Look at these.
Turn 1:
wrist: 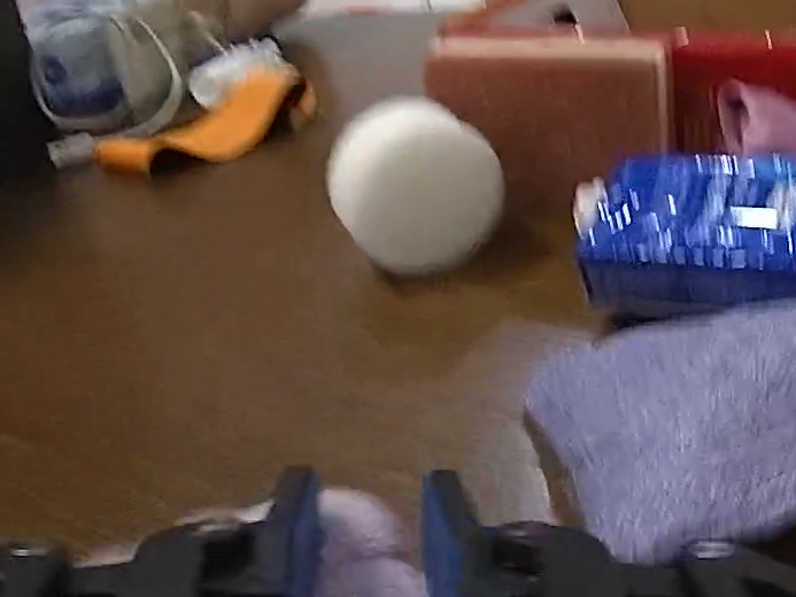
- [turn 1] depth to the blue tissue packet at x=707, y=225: 244 mm.
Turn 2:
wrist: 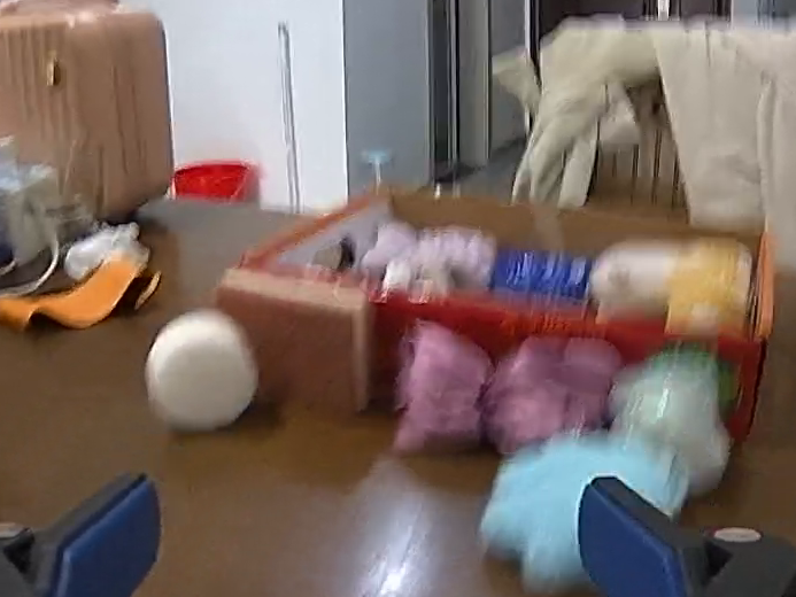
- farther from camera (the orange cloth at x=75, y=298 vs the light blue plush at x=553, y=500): The orange cloth.
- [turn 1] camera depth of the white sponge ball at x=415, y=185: 305 mm.
